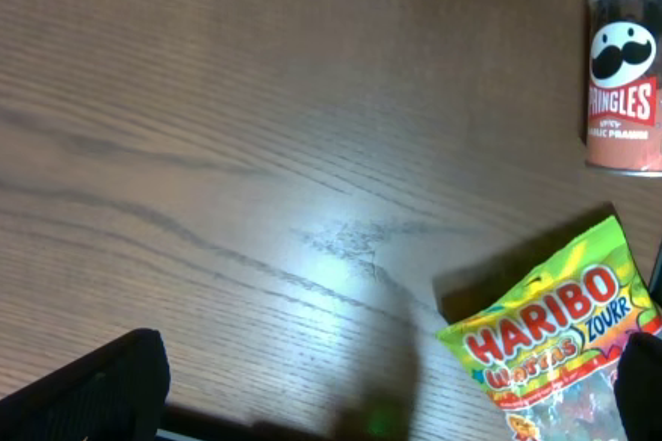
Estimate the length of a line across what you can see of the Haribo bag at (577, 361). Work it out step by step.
Actual size ≈ 12.3 cm
Endpoints: (506, 411), (654, 309)
Size in the image = √((654 - 506)² + (411 - 309)²) = 180 px
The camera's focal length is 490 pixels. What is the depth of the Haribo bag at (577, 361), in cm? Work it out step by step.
Distance from the camera = focal length · actual size / size in the image = 490 · 12.3 / 180 = 33.5 cm
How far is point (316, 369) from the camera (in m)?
0.369
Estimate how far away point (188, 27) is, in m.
0.325
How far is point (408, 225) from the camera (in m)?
0.342
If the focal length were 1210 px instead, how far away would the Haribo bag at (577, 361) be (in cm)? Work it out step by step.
Distance from the camera = focal length · actual size / size in the image = 1210 · 12.3 / 180 = 82.7 cm
